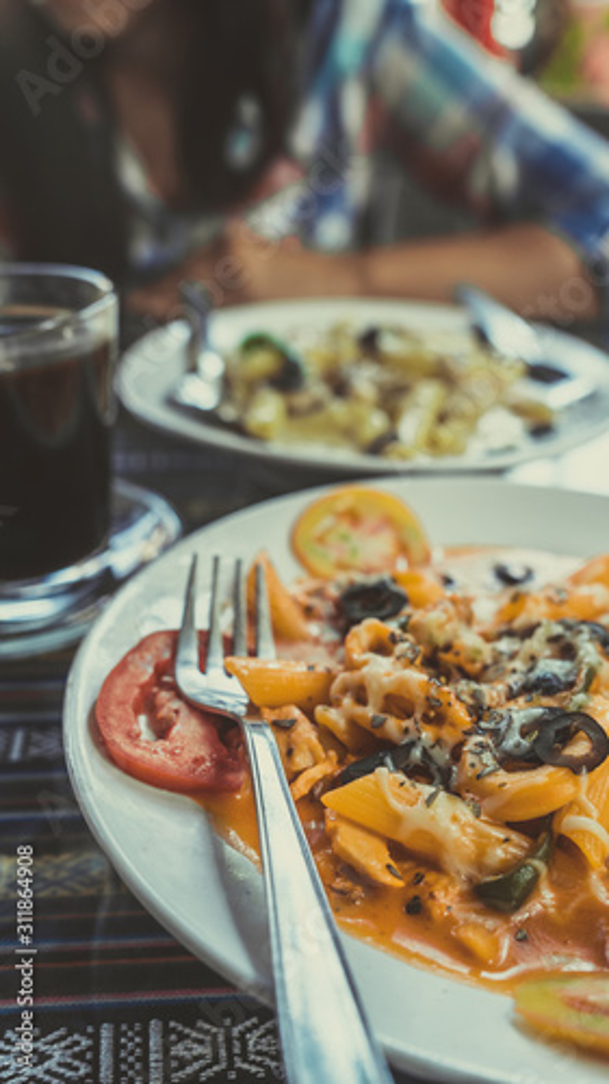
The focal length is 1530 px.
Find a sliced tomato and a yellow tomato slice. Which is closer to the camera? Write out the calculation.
Sliced tomato: pixel (165, 725), depth: about 47.6 cm
Yellow tomato slice: pixel (358, 534), depth: about 60.6 cm
Depths: 47.6 < 60.6
Closer: sliced tomato
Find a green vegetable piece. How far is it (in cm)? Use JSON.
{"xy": [516, 881], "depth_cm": 42.5}
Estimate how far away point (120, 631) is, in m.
0.514
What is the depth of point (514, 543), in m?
0.614
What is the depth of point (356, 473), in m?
0.641
